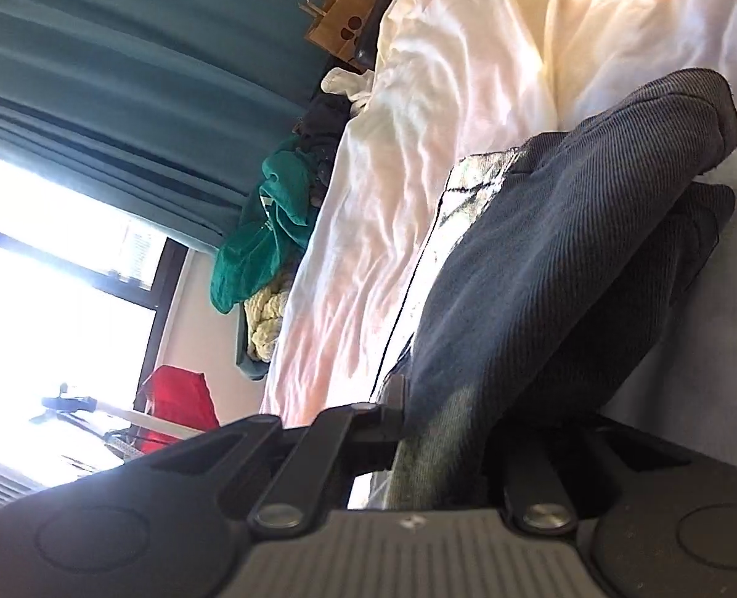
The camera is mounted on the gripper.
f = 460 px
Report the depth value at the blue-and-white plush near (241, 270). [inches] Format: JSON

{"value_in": null}

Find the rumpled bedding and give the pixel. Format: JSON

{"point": [531, 36]}

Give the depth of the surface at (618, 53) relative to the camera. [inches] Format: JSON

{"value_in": 8.3}

